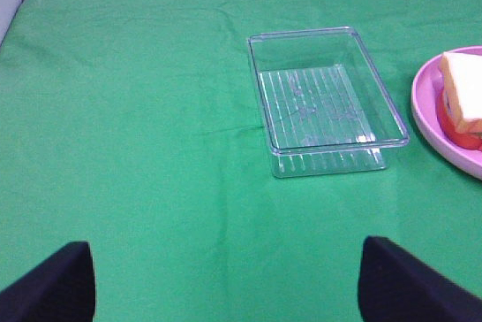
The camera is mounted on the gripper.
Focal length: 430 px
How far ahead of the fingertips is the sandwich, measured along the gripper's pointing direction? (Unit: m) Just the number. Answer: 0.333
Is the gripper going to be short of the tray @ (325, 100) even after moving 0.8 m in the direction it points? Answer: nope
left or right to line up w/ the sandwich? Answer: right
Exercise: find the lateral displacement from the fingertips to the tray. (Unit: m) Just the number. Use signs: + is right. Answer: +0.126
